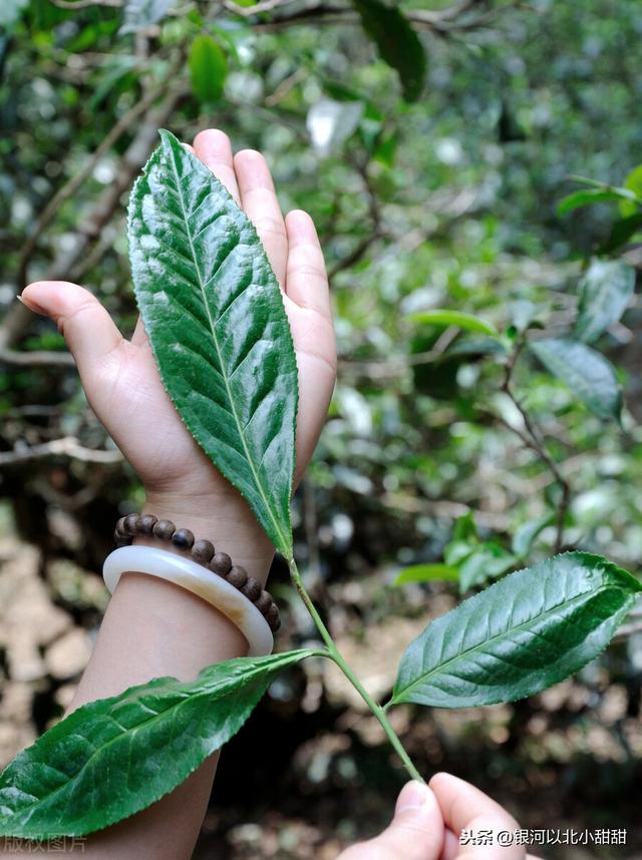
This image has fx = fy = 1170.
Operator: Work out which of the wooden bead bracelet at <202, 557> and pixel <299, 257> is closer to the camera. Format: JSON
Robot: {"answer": "wooden bead bracelet at <202, 557>"}
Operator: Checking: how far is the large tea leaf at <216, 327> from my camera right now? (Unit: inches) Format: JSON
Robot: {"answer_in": 18.6}
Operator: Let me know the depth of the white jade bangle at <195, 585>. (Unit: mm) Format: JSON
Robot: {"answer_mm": 469}
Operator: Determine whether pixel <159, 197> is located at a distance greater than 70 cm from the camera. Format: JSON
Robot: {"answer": false}
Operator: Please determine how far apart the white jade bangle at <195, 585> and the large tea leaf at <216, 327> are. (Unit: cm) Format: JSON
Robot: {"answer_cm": 10.4}
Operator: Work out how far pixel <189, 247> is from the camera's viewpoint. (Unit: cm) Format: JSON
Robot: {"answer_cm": 47.9}
